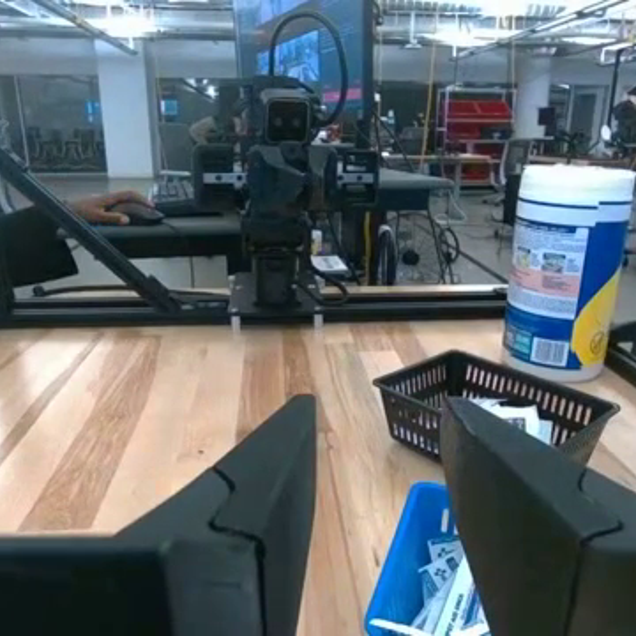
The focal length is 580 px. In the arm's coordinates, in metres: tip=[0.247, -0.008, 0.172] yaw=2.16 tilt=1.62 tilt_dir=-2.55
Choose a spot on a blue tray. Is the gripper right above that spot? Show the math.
Blue tray: at (424, 520)
Where the gripper would land: below the picture
Offset right in the picture: about 0.043 m
Offset up in the picture: about 0.160 m
Picture right, in the arm's axes = (cos(yaw), sin(yaw)) = (cos(2.16), sin(2.16)) = (-0.556, 0.831)
Picture up, in the arm's axes = (-sin(yaw), cos(yaw)) = (-0.831, -0.556)
Move = offset right * picture right + offset up * picture up = 0.043 * (-0.556, 0.831) + 0.160 * (-0.831, -0.556) = (-0.157, -0.053) m
Goal = tip + move = (0.247, -0.008) + (-0.157, -0.053) = (0.090, -0.061) m
Distance to move = sqrt((-0.157)^2 + (-0.053)^2) = 0.166 m
Lined up (within 0.02 m)? 0.166 >= 0.02, so no
